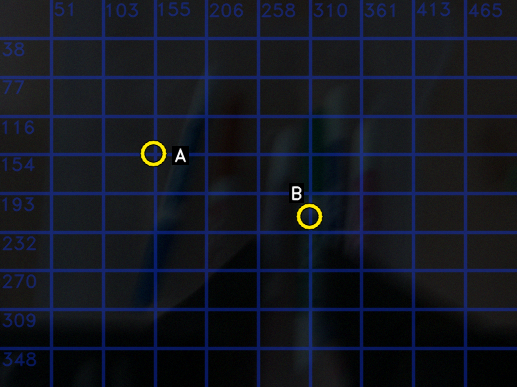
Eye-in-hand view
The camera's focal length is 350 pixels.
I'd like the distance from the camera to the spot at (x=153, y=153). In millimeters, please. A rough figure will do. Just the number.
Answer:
203
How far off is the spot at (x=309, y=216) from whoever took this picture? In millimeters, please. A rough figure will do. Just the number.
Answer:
183
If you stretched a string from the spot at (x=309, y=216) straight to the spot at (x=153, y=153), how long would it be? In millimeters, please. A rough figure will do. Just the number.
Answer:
96
